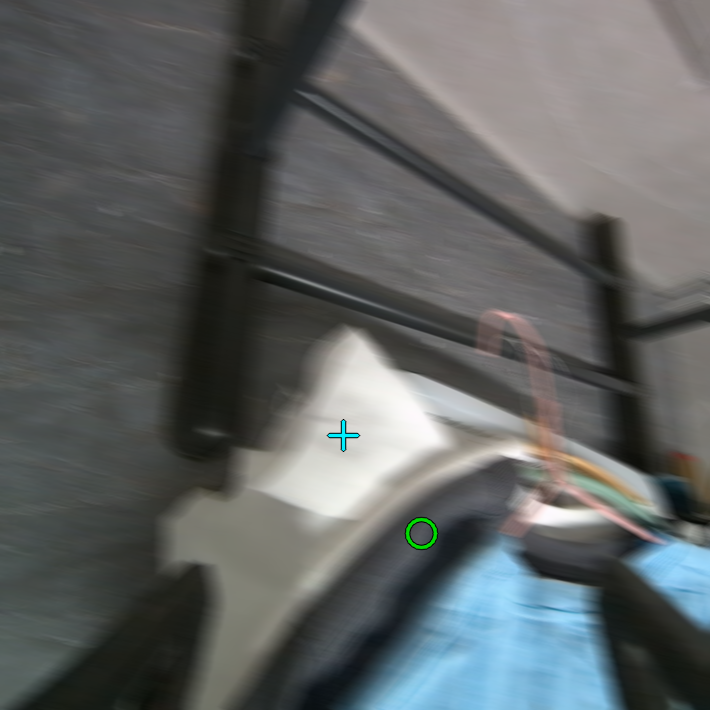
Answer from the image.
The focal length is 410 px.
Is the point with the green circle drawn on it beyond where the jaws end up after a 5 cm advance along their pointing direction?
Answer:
yes
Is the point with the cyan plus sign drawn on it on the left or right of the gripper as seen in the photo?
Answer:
left
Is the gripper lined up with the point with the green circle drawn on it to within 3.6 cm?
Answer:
no
